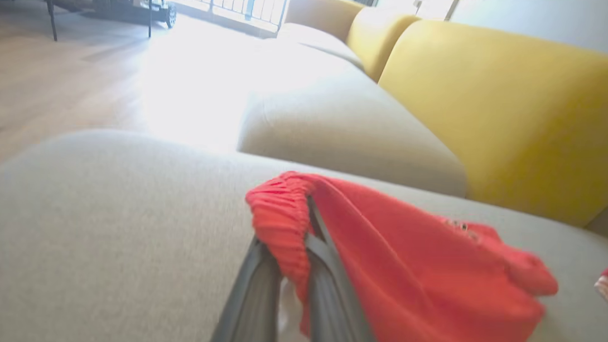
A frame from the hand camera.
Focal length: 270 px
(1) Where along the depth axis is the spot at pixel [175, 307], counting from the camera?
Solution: 0.18 meters
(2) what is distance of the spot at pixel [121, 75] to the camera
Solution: 1.25 meters
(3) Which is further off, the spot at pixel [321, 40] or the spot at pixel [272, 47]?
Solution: the spot at pixel [321, 40]
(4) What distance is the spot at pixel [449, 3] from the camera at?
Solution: 1.58 meters
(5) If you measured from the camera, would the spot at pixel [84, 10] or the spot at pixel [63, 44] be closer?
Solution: the spot at pixel [63, 44]
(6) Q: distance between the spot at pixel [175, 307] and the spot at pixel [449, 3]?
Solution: 1.99 meters
